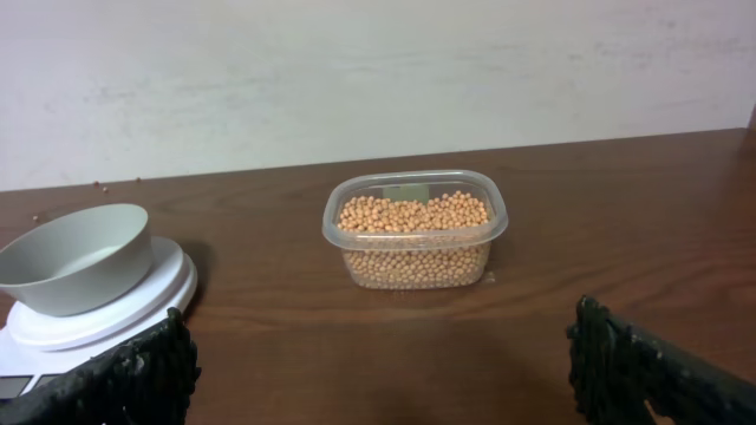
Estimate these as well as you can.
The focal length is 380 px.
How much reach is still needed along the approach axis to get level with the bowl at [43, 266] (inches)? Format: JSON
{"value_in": 9}

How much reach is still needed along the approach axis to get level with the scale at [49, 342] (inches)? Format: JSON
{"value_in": 6}

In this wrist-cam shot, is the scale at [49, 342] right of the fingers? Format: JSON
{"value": false}

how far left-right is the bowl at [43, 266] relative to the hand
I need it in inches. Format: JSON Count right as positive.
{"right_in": -12}

